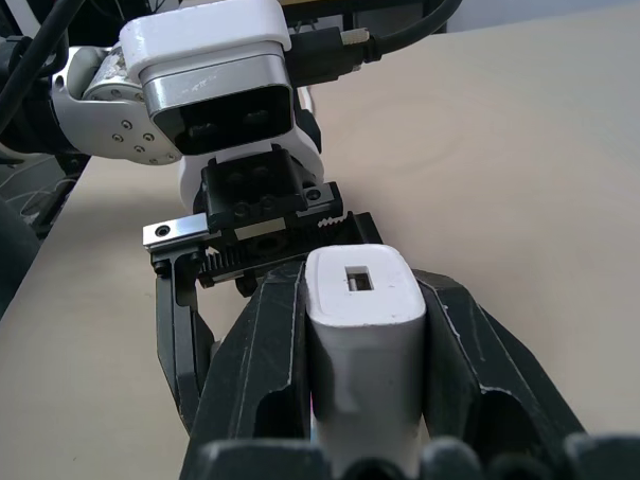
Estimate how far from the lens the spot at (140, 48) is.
0.107m from the camera.
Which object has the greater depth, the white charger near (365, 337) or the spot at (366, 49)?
The more distant is the spot at (366, 49).
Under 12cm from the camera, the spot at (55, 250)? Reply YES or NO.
NO
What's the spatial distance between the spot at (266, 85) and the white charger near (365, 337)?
About 0.074m, straight-line.
